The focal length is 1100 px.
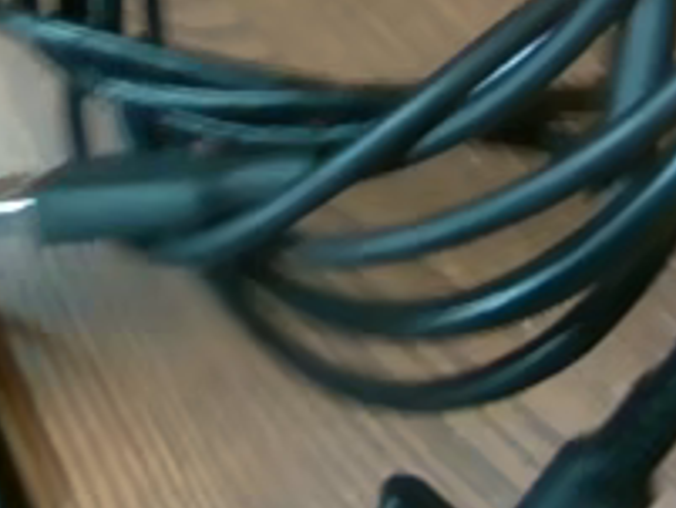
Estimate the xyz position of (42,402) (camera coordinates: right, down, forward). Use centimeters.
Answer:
(-13.1, 6.6, 47.7)

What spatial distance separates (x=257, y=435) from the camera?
41.6cm

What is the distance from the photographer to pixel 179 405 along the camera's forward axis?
0.439 m

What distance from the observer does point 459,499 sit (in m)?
0.371

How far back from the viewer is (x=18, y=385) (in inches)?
19.20

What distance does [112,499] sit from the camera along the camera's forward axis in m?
0.441

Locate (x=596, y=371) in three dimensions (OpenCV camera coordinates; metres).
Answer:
(0.077, 0.035, 0.362)

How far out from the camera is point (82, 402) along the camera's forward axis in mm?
466

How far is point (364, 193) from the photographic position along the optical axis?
42.6 cm

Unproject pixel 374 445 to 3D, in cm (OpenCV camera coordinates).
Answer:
(1.1, 6.5, 39.2)

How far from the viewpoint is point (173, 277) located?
463 millimetres

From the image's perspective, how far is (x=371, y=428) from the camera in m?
0.394
